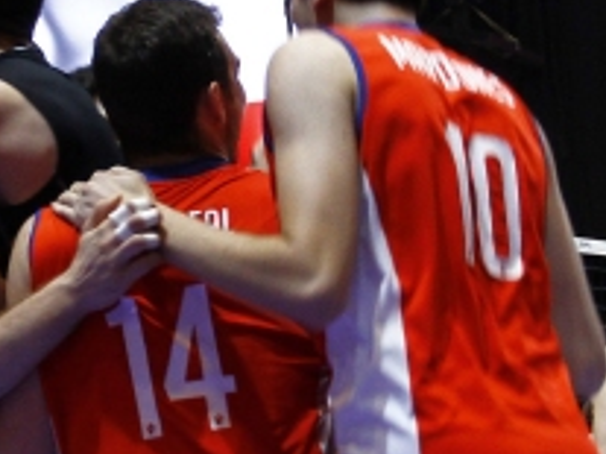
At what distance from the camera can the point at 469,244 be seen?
9.63ft

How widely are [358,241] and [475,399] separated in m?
0.28

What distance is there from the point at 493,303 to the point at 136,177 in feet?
1.79

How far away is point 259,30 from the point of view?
1500 centimetres

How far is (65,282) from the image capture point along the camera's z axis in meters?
2.83

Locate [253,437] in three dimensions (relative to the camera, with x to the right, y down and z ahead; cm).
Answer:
(-7, 30, 291)

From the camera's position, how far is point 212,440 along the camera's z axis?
289 centimetres

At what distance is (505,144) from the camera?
3078mm

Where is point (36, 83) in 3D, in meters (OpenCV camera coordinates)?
(-0.41, -0.22, 3.13)

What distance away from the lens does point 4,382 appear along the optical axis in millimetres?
2895

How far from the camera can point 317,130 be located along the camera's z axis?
285 centimetres

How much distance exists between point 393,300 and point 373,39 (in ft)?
1.28

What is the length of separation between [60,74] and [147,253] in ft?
1.66

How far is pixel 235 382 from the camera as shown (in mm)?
2928

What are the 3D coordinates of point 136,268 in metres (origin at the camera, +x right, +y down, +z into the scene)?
(-0.23, 0.06, 2.81)

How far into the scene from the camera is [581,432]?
3.05 meters

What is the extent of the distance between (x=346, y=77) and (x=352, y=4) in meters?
0.25

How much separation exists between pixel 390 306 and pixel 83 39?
43.5 ft
